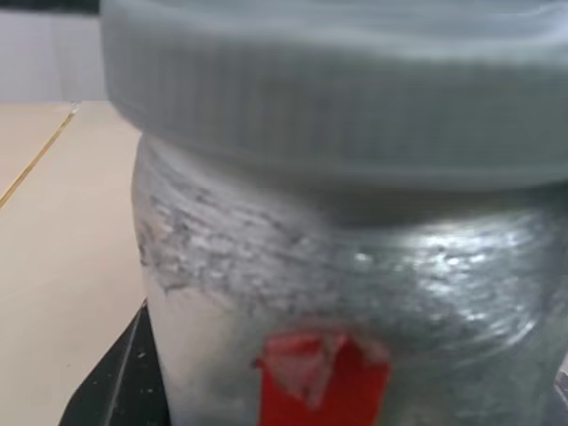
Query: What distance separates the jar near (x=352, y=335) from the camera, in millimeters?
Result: Around 56 mm.
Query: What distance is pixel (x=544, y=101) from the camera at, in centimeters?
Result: 4.9 cm.
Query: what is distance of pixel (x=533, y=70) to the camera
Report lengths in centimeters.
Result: 4.7 cm, roughly.
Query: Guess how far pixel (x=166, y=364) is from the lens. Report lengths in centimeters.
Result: The depth is 5.8 cm.
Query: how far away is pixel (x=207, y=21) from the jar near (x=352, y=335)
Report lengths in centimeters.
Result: Roughly 3.4 cm.
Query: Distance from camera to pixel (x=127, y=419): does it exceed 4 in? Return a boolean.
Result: False
